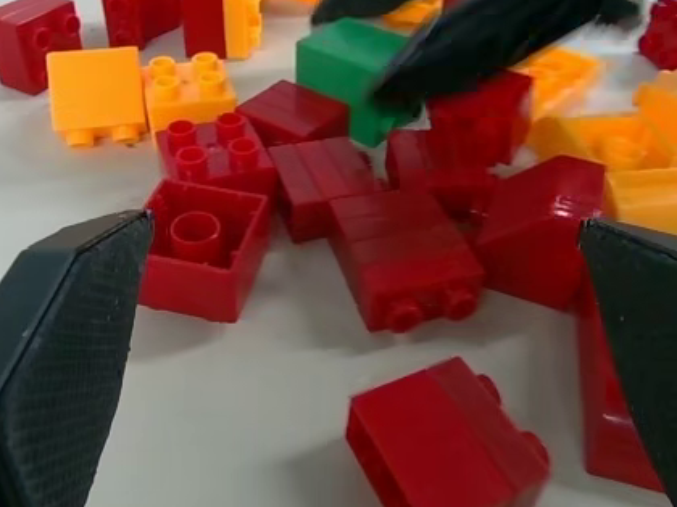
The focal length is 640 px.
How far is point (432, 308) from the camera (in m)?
0.183
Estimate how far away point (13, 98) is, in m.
0.274
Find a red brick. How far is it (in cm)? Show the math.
Pixel: (447, 454)
Edge pixels: (374, 490), (509, 416)
Apparent size = √((509 - 374)² + (490 - 416)²) = 154 px
Physical size ≈ 3.4 cm
Depth = focal length × physical size / apparent size = 640 × 3.4 / 154 = 14.1 cm
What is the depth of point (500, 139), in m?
0.223
